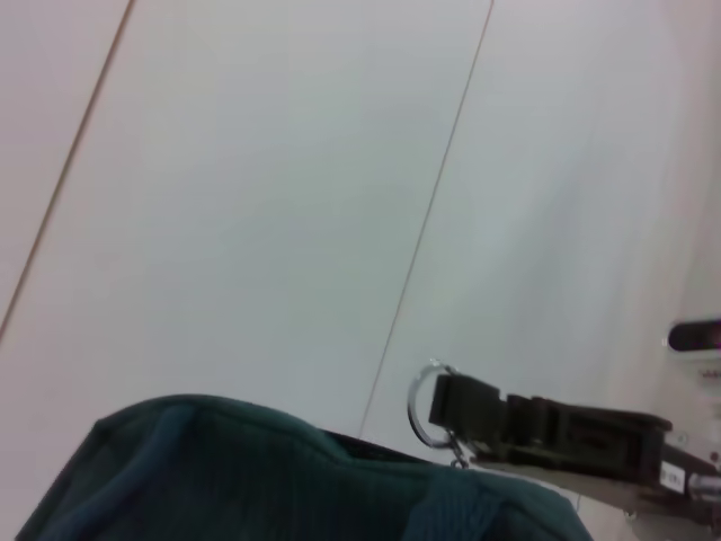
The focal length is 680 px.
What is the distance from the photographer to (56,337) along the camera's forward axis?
0.414 meters

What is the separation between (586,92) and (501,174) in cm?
23.7

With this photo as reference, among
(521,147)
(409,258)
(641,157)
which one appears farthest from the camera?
(641,157)

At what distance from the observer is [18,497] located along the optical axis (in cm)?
41.7

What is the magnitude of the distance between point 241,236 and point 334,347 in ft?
0.513

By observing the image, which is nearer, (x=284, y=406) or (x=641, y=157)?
(x=284, y=406)

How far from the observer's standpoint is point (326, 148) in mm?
557

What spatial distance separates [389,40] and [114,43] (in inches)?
10.40

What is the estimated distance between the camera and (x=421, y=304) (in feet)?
2.321

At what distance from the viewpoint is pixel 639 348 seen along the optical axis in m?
1.328

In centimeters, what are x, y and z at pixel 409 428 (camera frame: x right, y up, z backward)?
(6.0, -16.7, -73.8)

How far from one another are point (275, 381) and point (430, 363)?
233 mm

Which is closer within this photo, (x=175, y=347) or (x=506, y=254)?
(x=175, y=347)

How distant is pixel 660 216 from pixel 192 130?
106.9 centimetres

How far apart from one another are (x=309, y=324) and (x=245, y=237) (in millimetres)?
109

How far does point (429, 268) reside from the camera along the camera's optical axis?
706 mm

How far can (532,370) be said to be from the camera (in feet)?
3.121

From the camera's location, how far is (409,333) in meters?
0.701

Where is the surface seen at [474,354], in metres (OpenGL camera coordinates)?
(0.144, -0.096, -0.815)

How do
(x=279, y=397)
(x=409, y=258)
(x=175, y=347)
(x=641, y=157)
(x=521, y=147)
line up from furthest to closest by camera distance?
(x=641, y=157) → (x=521, y=147) → (x=409, y=258) → (x=279, y=397) → (x=175, y=347)

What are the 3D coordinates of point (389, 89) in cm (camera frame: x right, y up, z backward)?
(3.2, 16.3, -60.7)

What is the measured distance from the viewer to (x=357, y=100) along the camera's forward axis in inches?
22.75

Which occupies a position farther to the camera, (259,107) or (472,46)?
(472,46)
